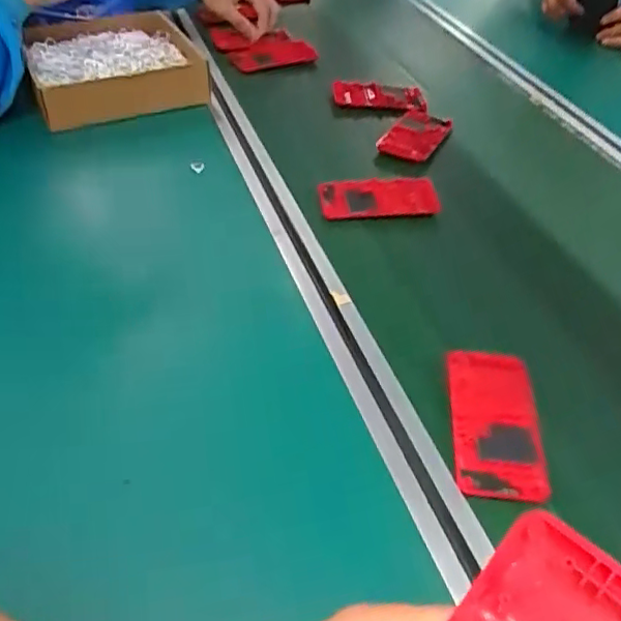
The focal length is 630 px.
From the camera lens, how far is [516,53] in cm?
121.8

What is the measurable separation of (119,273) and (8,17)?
0.306 m

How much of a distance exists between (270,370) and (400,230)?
244mm

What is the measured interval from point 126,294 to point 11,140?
0.762ft

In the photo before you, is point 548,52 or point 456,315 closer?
point 456,315

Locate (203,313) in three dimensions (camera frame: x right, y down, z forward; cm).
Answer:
(-12.7, 0.3, 74.9)

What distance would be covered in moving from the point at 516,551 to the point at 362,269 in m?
0.532

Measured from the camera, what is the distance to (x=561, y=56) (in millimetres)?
1159

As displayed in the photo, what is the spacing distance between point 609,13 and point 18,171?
0.979 metres

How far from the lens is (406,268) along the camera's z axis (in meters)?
0.738

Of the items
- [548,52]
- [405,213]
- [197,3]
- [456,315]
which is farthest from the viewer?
[548,52]

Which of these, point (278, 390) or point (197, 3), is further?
point (197, 3)

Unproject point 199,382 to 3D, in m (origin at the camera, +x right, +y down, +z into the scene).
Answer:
(-0.140, 0.090, 0.794)

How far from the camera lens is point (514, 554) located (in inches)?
8.21

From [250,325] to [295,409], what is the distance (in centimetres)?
13.5

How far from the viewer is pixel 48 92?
2.433 feet

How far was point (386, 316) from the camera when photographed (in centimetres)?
79.5

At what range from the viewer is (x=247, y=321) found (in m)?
0.755

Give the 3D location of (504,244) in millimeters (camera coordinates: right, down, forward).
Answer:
(237, -80, 772)

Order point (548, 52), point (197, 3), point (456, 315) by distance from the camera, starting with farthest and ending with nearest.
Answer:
1. point (548, 52)
2. point (197, 3)
3. point (456, 315)

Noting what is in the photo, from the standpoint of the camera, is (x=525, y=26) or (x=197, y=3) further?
(x=525, y=26)

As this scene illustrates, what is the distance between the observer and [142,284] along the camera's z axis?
0.743 meters

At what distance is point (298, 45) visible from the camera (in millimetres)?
972
